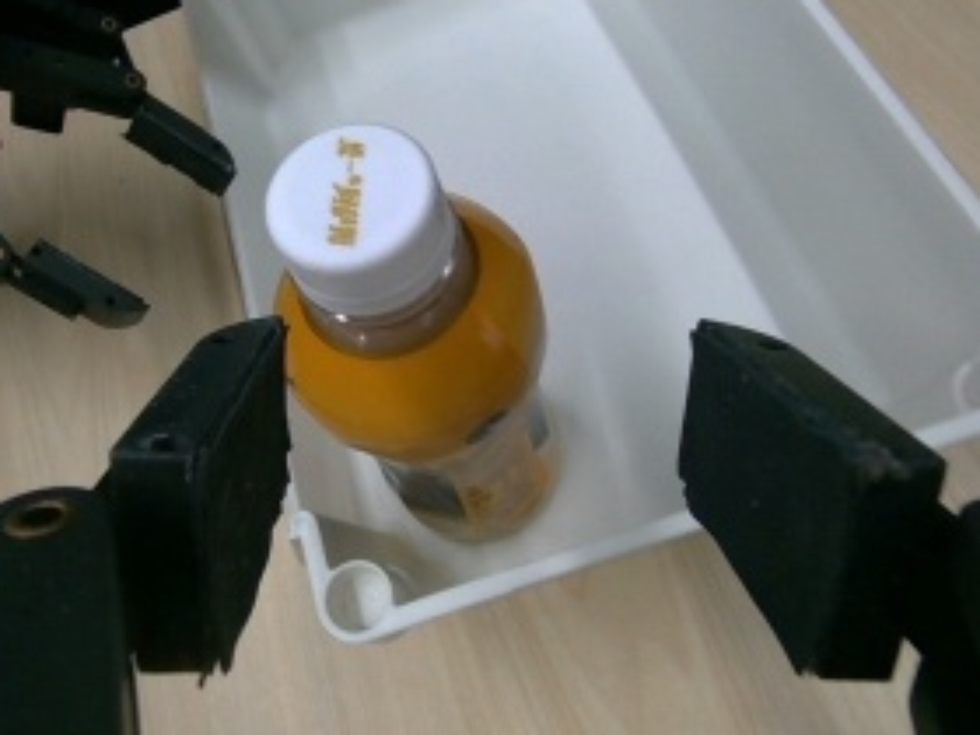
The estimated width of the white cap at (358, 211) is 27 millimeters.
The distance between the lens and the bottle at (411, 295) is 130 millimeters.
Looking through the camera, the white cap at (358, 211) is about 122 millimeters away.
